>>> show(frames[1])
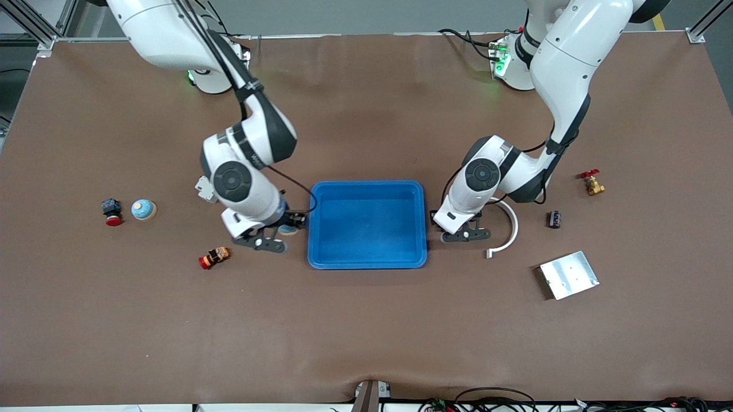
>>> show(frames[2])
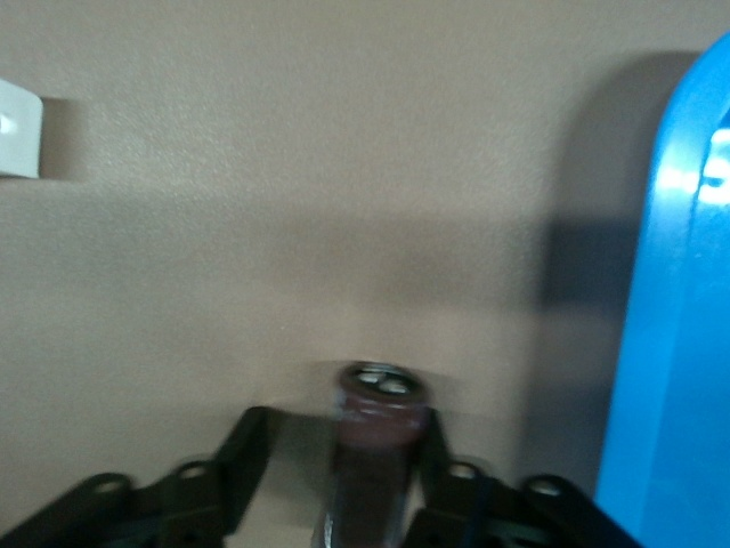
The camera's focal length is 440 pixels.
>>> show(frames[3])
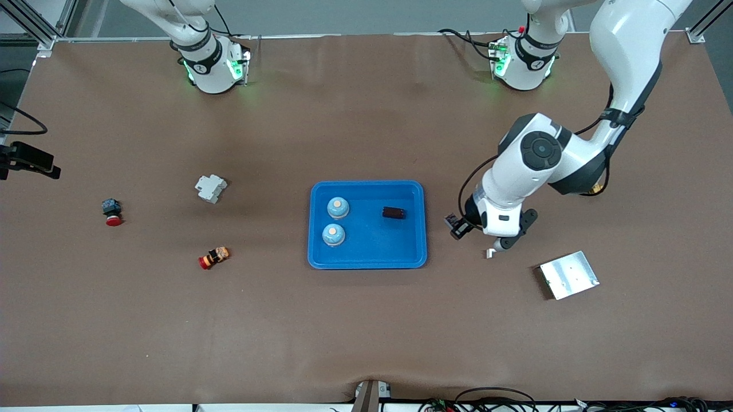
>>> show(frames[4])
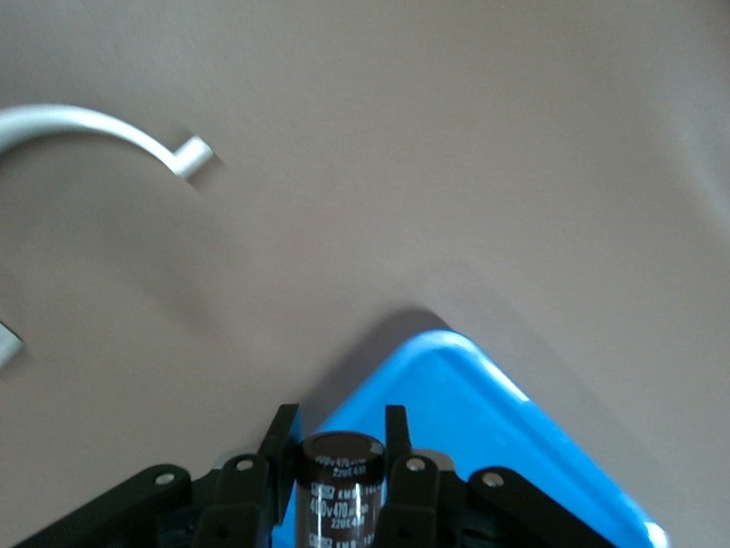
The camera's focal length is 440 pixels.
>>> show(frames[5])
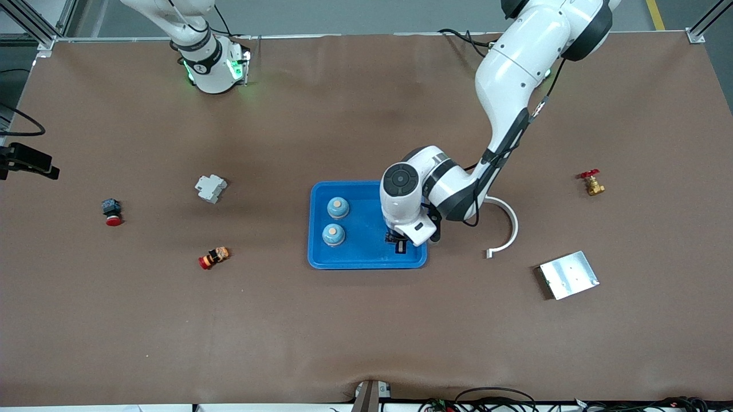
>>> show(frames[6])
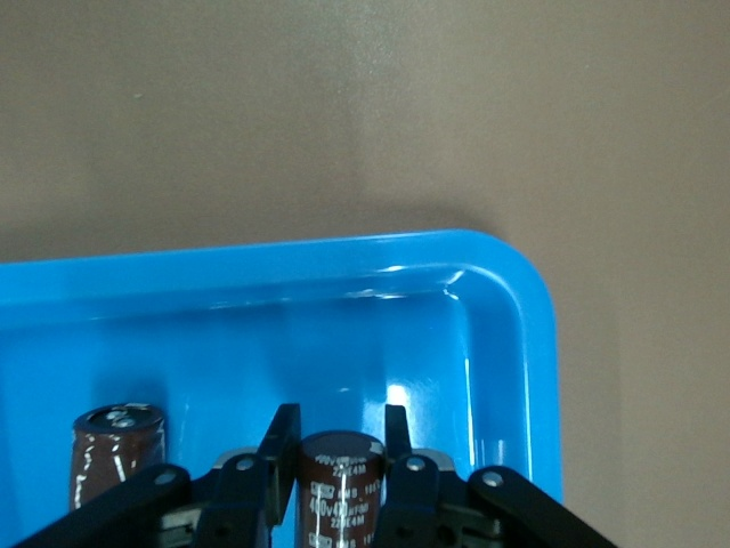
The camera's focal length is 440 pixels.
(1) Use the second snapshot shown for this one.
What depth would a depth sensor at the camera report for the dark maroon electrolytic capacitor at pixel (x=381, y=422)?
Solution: 5.0 in.
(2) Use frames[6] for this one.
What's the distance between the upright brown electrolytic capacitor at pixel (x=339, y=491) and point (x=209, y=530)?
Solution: 1.9 in.
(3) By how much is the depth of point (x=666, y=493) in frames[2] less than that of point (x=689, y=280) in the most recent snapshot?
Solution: 1.4 in.
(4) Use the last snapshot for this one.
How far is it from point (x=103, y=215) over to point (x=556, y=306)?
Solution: 7.5 in.
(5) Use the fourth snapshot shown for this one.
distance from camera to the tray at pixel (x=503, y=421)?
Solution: 14.2 in.
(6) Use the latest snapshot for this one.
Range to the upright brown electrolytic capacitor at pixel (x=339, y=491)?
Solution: 5.0 in.
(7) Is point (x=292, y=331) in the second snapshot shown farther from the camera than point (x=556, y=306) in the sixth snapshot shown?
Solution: No.
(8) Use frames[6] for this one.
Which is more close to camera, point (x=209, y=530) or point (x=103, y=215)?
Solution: Point (x=209, y=530).
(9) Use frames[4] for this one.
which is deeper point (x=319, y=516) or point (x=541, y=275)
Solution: Point (x=541, y=275).
